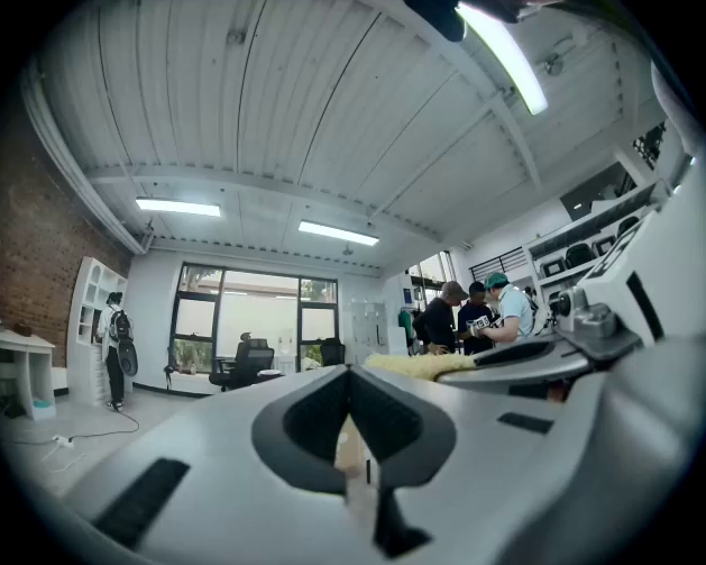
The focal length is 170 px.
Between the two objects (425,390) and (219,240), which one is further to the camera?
(219,240)

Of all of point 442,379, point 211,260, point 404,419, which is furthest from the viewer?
point 211,260

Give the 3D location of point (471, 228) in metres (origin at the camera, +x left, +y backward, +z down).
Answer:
(-2.048, -2.508, -0.925)

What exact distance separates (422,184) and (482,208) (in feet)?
4.181

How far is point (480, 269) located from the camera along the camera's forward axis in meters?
4.653

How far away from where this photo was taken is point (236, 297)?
3068 mm

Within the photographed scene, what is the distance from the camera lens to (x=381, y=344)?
341.2 centimetres

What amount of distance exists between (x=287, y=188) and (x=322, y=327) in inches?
114.54

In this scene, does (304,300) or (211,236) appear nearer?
(211,236)

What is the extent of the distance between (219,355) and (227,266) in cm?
182.0

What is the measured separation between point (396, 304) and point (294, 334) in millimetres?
2564

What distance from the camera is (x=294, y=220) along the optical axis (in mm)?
2493

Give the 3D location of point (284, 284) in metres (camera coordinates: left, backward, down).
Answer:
(1.541, -3.642, 0.051)

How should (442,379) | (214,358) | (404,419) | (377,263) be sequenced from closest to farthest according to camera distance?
(404,419), (442,379), (214,358), (377,263)

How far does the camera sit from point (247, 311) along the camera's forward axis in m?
3.098

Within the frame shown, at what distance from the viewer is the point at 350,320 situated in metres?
3.372

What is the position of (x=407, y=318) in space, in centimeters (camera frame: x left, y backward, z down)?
(-133.4, -395.7, 87.2)

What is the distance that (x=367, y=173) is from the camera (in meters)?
1.779

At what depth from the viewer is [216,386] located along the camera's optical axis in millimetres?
2095

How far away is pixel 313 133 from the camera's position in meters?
1.266

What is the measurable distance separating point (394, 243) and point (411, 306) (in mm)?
2013

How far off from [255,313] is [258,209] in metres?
2.100
